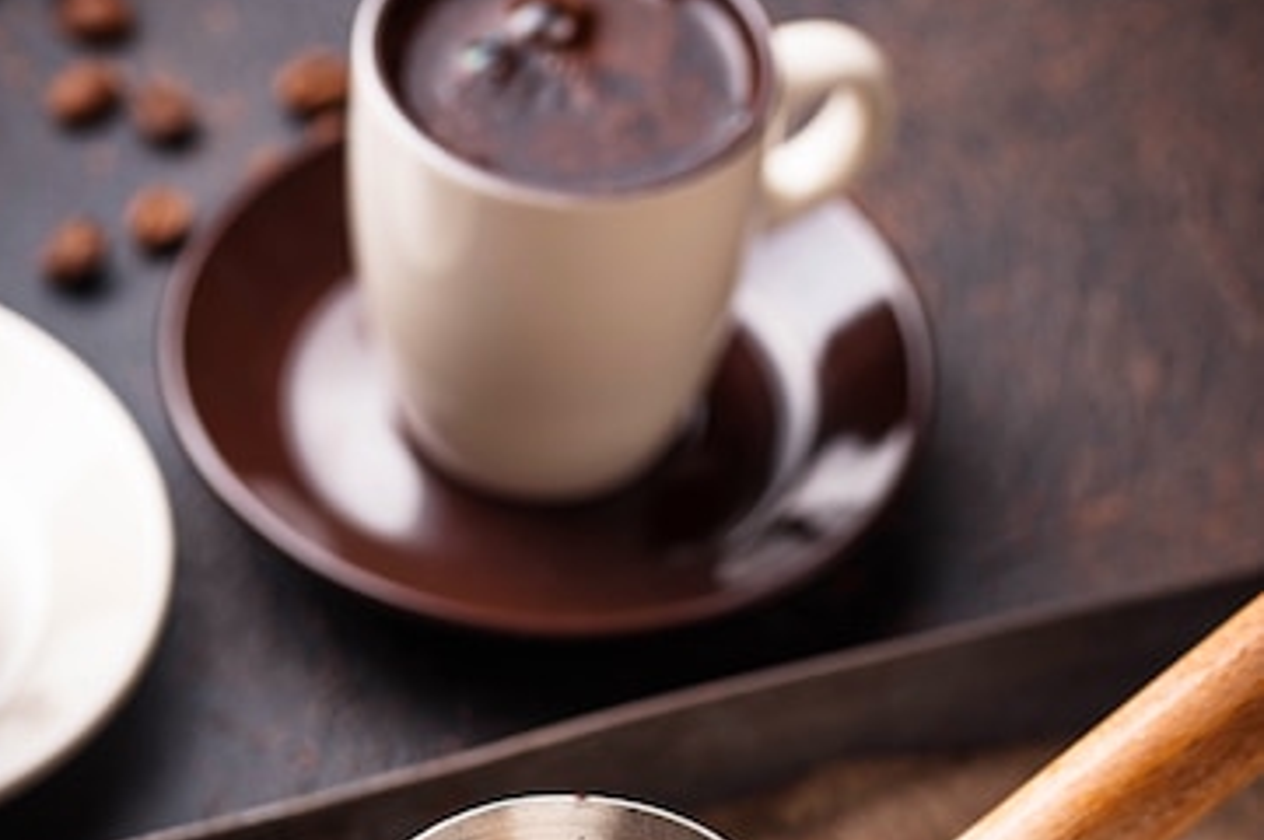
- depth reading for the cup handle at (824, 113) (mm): 636
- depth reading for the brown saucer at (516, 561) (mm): 633
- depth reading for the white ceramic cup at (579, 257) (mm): 598
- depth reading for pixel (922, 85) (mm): 710
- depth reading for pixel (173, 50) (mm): 697
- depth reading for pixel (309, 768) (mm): 615
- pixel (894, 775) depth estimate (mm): 601
